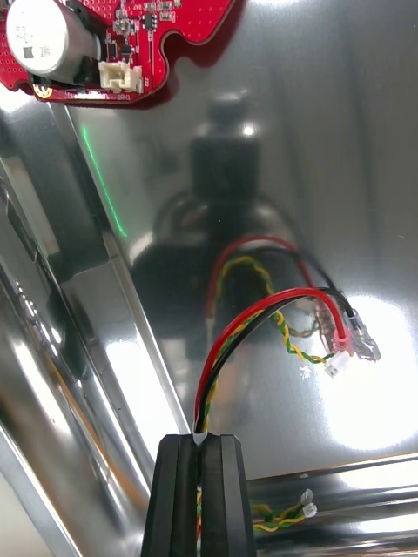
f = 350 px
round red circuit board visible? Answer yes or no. Yes.
